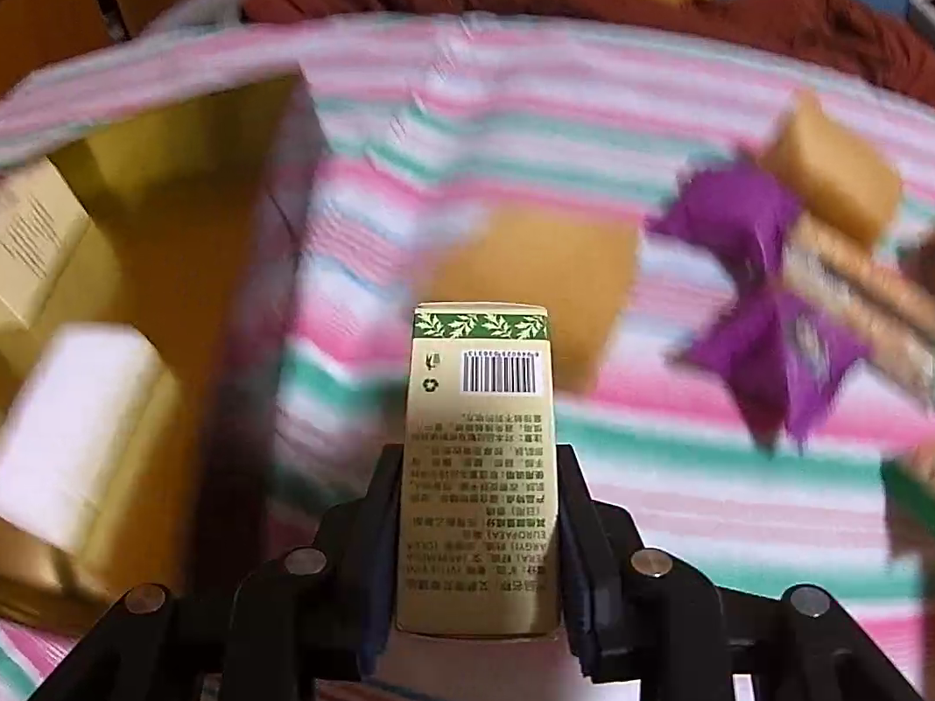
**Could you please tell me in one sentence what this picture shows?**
A black two-fingered gripper holds a small cream box with a green leafy band and a barcode above a striped cloth, with an open box and several other items blurred around it.

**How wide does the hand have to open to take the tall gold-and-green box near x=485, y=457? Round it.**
3 centimetres

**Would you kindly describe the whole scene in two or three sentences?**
A surface is covered with a cloth striped in pink, white, green and blue, and a black gripper holds a small printed cream box over it. On the left is an open box with a yellowish-brown inside, holding a white-topped item and another pale box. Blurred in the background are a tan squarish item, a shiny purple packet, an orange-tan piece and some reddish-brown fabric along the top.

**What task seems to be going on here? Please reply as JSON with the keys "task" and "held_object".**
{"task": "picking up and moving a small box, possibly to or from the open box on the left", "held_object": "small cream box with a green leafy band and a barcode"}

